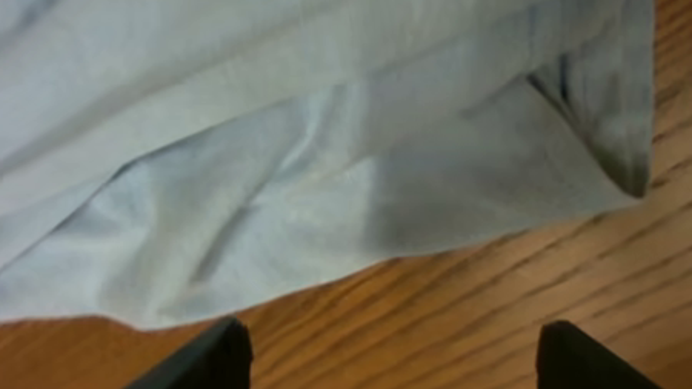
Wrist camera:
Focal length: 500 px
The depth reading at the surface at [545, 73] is 0.123 metres.
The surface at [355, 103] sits 0.145 metres from the camera.
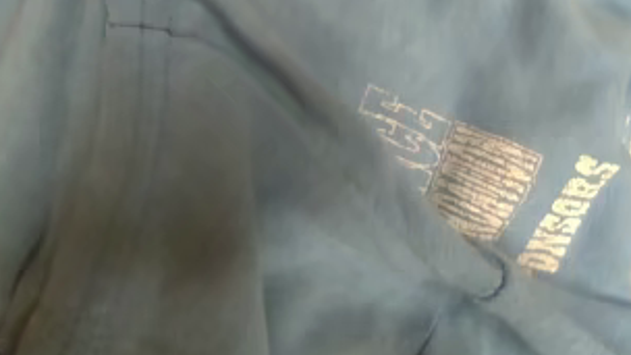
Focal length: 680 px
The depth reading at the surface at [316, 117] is 0.165 metres.
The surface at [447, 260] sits 0.164 metres from the camera.
